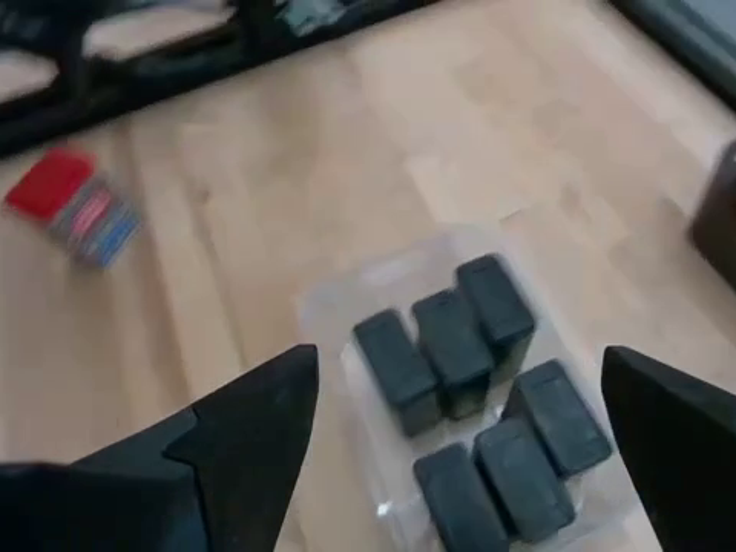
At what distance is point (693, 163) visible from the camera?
16.33 inches

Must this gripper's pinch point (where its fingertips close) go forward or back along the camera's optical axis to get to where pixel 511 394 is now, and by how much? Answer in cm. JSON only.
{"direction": "forward", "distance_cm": 16.9}

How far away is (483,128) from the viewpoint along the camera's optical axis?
1.555 ft

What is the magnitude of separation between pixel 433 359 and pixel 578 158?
270 mm

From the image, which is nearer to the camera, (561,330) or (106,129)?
(561,330)

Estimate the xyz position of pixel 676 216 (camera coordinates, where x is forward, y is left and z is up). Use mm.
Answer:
(392, -259, 50)

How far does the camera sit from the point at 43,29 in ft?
1.001

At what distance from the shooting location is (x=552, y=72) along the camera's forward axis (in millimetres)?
497

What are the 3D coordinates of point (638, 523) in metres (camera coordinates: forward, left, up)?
(0.293, -0.169, -0.155)

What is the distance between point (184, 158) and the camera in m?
0.516

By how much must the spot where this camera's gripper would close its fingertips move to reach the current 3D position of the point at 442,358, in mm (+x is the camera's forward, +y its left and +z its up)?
(171, -21, -28)

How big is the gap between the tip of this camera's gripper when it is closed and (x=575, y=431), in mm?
176

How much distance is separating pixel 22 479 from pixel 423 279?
0.372 meters

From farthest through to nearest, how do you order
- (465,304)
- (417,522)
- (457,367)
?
(417,522) > (465,304) > (457,367)

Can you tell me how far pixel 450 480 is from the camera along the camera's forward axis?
246 millimetres

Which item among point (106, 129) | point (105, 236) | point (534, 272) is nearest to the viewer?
point (534, 272)

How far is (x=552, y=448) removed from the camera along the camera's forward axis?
245 mm

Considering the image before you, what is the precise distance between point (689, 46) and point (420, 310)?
0.414m

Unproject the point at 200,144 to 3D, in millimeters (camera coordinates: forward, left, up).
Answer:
(523, 169, 134)

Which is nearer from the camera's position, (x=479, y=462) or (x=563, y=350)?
(x=479, y=462)

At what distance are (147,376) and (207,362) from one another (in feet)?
0.156

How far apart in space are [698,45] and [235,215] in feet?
1.571

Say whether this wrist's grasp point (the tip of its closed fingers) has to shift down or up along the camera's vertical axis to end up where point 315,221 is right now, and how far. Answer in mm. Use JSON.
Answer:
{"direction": "up", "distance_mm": 67}

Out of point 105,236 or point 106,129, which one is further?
point 106,129

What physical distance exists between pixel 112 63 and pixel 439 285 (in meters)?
0.395

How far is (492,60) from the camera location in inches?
20.46

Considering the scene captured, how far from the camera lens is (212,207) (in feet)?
1.568
